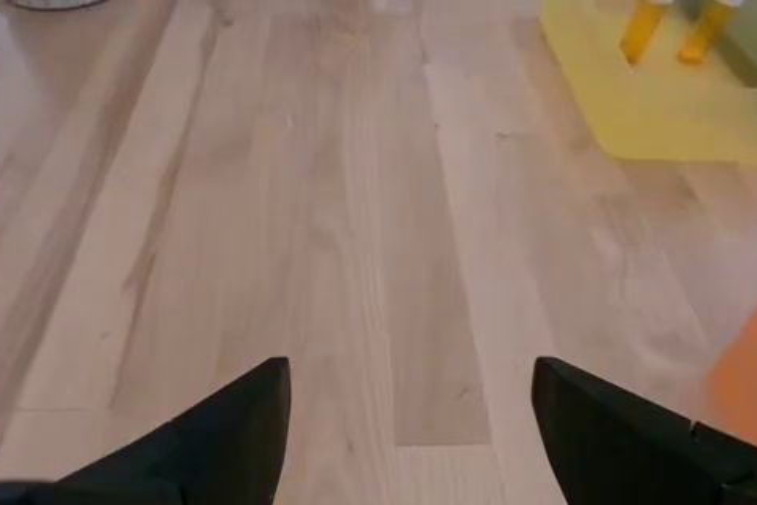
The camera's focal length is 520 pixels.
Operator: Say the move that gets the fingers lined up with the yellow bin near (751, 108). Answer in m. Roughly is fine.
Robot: 0.26 m to the right, 0.05 m up
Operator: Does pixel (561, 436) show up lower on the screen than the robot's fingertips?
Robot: yes
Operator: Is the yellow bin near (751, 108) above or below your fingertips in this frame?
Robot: above
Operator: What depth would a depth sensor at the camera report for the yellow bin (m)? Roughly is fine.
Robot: ~0.36 m
